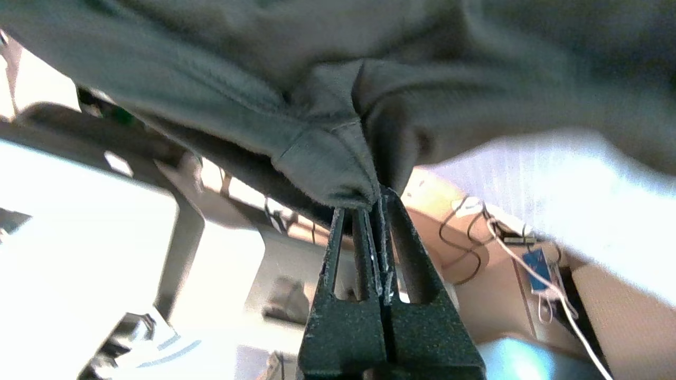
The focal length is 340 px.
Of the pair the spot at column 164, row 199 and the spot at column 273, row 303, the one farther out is the spot at column 273, row 303.
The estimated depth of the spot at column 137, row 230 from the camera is 11.2 in.
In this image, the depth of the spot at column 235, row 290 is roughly 12.7 in.
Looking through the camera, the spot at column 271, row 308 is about 13.5 in away.
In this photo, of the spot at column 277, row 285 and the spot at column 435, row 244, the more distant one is the spot at column 435, row 244.
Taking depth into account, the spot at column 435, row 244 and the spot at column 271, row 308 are 31.4 in apart.
